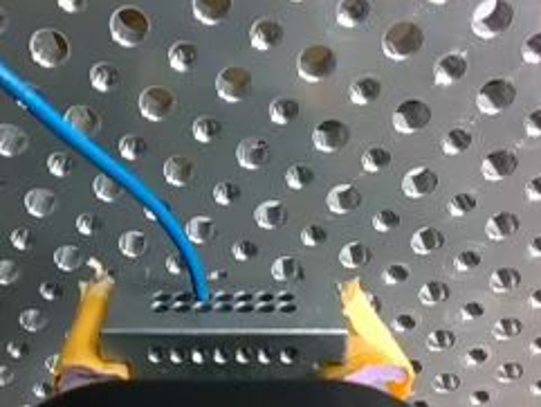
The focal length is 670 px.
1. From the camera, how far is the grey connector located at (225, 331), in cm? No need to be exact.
About 11 cm.
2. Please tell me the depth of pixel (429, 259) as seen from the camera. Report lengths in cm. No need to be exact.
About 20 cm.
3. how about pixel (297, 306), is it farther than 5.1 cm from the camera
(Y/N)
Y.
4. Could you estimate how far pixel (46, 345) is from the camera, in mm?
About 211 mm.
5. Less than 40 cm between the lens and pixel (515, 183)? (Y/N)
Y.
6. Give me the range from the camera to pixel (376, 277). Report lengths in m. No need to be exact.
About 0.20 m.
